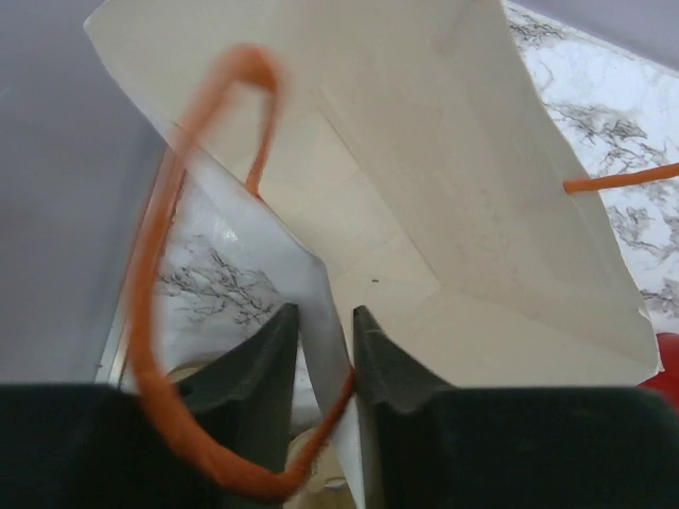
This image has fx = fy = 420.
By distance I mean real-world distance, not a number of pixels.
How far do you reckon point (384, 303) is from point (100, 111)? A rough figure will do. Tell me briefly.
Point (384, 303) and point (100, 111) sit about 32 centimeters from each other.

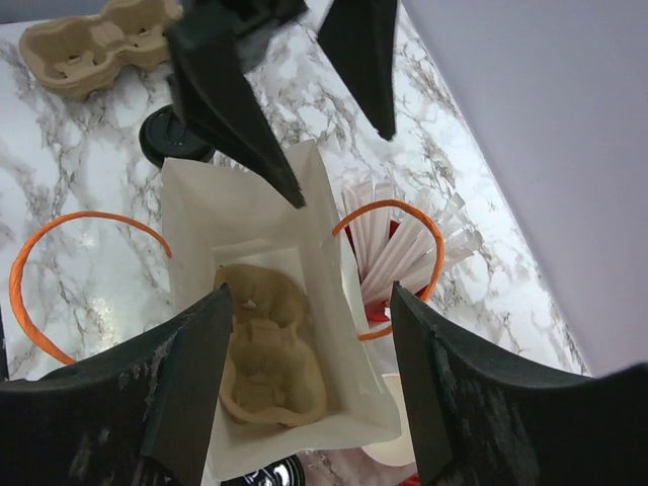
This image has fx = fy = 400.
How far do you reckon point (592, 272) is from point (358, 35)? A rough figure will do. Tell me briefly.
Point (592, 272) and point (358, 35) sit about 49 centimeters from each other.

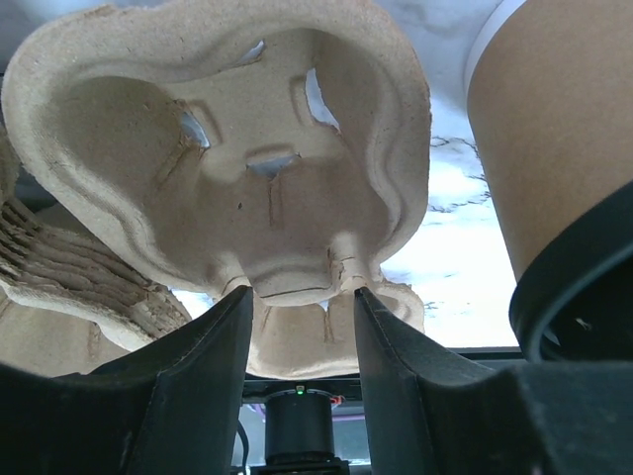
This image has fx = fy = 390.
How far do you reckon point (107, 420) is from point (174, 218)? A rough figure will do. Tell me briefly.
Point (107, 420) and point (174, 218) sit about 10 centimeters from each other.

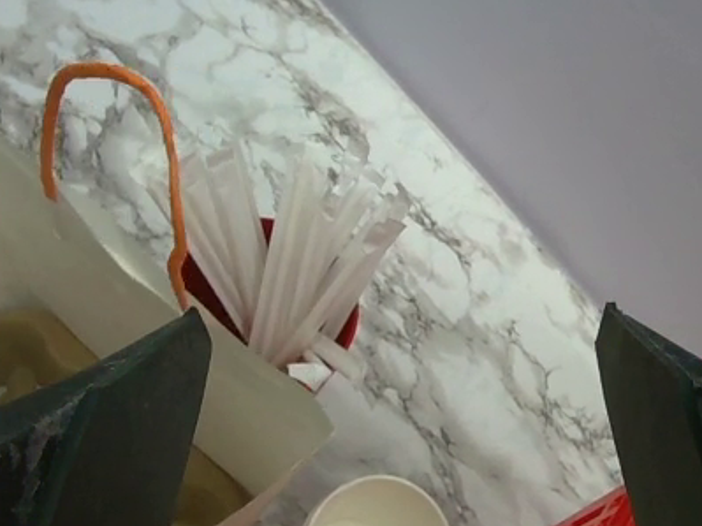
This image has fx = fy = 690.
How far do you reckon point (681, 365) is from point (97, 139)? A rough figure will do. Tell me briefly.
Point (681, 365) and point (97, 139) sit about 55 centimeters from each other.

